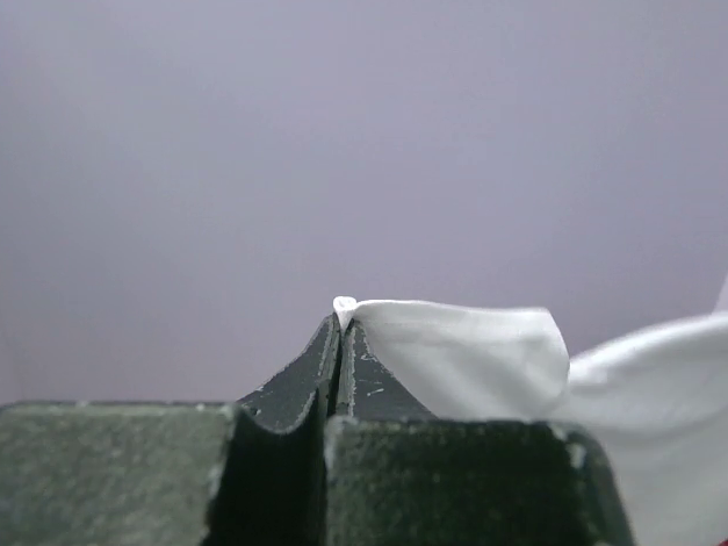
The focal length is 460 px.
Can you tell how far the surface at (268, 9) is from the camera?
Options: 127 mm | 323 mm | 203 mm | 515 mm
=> 515 mm
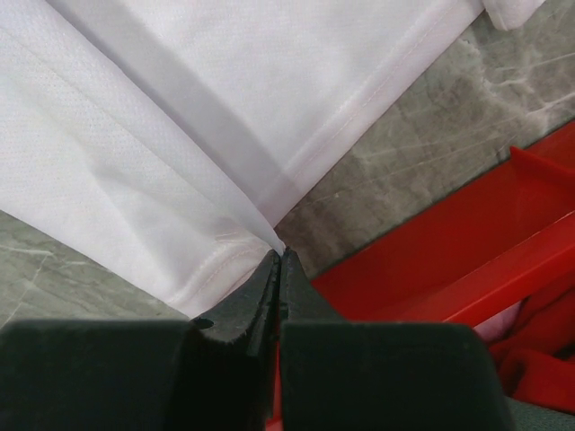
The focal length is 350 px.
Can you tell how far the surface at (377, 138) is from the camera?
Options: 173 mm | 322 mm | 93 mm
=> 173 mm
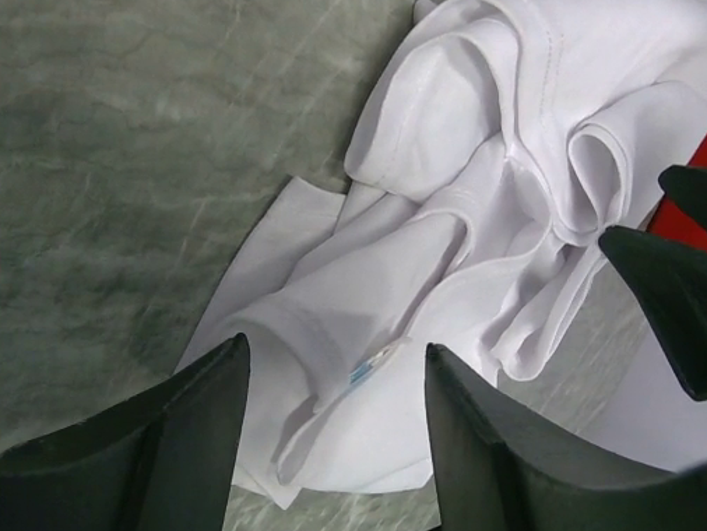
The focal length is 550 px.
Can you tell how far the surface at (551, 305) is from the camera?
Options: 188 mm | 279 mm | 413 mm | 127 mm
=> 279 mm
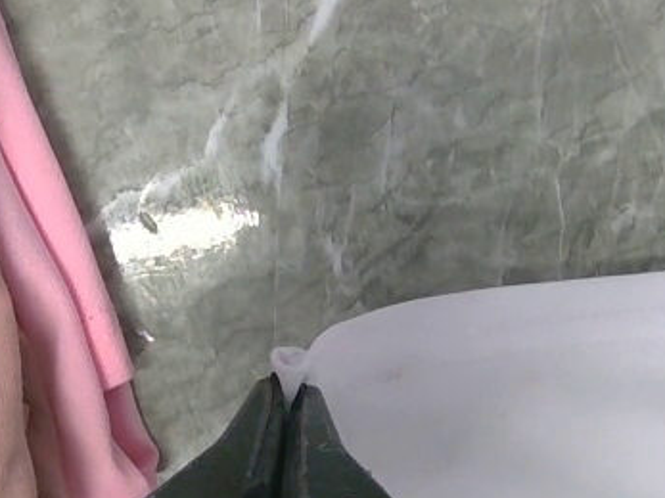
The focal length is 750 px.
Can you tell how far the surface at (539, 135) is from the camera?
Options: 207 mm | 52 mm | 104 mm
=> 207 mm
